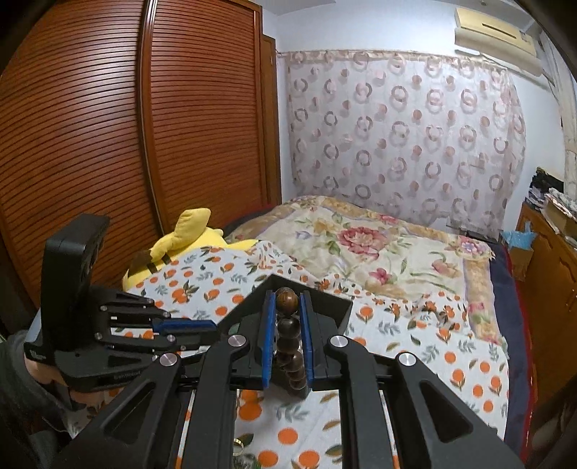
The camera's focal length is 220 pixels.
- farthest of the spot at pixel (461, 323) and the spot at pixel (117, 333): the spot at pixel (461, 323)
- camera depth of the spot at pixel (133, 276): 54 cm
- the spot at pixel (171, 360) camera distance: 6 cm
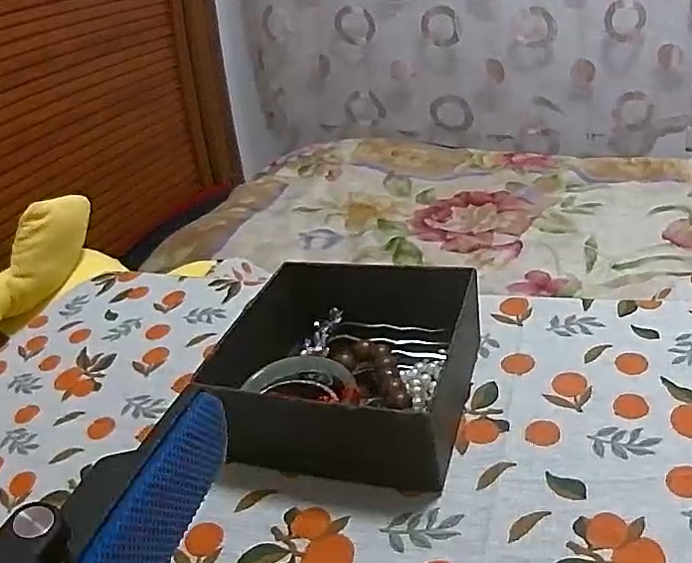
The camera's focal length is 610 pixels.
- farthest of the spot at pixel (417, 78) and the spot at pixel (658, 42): the spot at pixel (417, 78)
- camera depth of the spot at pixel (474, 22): 196 cm
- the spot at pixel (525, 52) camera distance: 195 cm
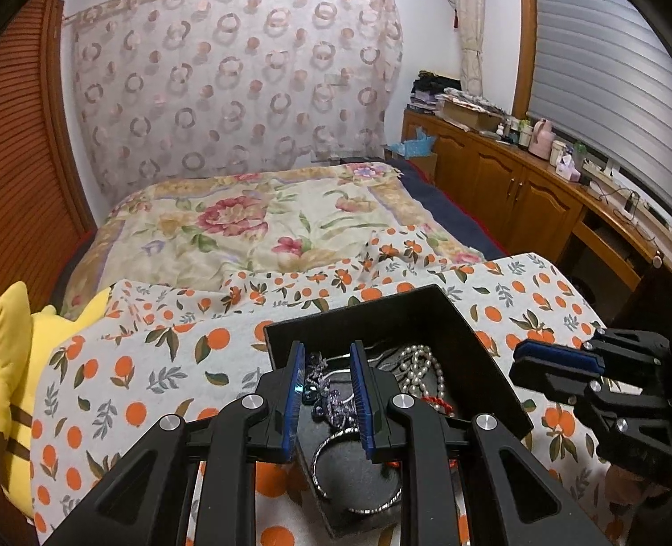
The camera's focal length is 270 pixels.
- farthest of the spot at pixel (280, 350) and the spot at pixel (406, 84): the spot at pixel (406, 84)
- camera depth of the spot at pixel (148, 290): 50 cm
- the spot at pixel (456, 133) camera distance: 146 cm
